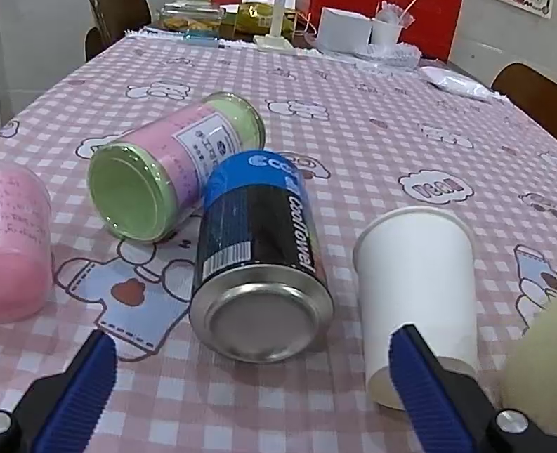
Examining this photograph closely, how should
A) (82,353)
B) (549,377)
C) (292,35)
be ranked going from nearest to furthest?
1. (82,353)
2. (549,377)
3. (292,35)

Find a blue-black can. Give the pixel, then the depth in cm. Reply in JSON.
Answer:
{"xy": [258, 257], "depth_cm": 18.1}

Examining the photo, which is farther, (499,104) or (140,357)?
(499,104)

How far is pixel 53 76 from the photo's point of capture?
1.305 m

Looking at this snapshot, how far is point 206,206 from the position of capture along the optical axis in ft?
0.779

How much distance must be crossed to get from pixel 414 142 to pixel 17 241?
45.1cm

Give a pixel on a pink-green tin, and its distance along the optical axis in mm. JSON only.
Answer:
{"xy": [171, 173], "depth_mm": 245}

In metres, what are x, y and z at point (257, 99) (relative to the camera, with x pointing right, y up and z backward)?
(-0.026, 0.161, -0.534)

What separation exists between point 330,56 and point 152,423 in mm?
789

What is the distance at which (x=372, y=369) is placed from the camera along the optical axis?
186mm

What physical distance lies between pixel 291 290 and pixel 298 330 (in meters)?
0.024

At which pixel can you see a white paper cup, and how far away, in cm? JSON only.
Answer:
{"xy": [420, 299], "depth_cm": 19.1}

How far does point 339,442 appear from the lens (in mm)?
183

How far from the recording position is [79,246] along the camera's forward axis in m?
0.258

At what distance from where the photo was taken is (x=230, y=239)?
0.641 feet

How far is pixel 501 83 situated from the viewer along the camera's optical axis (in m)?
1.051

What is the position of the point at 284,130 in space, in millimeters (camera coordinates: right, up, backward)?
(7, 103, -464)

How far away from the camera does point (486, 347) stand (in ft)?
0.808

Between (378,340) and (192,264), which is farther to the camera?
(192,264)

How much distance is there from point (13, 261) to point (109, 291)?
6.5 centimetres
